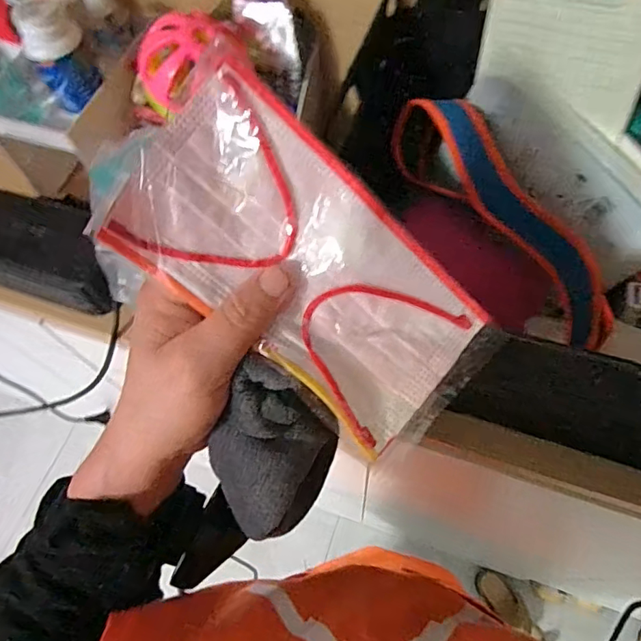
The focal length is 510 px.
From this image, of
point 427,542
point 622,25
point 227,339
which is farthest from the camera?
point 427,542

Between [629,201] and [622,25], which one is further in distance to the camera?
[629,201]

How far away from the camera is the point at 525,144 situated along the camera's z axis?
41.1cm

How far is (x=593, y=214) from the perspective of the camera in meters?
0.41

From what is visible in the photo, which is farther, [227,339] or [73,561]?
[73,561]

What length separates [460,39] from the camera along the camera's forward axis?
445 millimetres

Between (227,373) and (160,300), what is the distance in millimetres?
45

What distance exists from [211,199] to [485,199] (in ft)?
0.89

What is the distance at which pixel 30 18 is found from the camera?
422 millimetres

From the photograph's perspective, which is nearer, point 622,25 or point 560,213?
point 622,25

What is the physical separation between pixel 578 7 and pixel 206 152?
1.000 feet

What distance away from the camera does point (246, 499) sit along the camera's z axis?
261 mm

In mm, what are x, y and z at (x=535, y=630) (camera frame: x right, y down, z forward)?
(494, 712, 1160)

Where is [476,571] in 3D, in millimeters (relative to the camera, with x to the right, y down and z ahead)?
(376, 604, 1218)

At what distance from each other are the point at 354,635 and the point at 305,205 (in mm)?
218

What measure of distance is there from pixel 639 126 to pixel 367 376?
1.057 feet

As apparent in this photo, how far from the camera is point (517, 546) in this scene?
1181 millimetres

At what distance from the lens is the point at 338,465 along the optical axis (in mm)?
1268

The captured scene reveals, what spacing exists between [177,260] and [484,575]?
1.25 m

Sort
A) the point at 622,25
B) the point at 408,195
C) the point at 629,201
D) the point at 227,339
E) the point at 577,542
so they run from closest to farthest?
the point at 227,339 → the point at 622,25 → the point at 629,201 → the point at 408,195 → the point at 577,542

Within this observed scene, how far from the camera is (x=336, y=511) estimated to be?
1278 mm

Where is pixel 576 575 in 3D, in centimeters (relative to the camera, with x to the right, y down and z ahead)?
(55.9, 55.7, 110.2)

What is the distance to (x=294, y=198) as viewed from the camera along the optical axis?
9.06 inches
